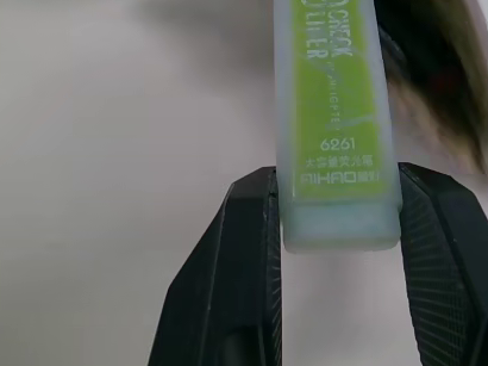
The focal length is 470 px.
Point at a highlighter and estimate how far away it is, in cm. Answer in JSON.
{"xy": [325, 95], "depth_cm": 9.5}
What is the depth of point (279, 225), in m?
0.081
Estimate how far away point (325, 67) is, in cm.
9.8
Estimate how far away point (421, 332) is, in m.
0.076
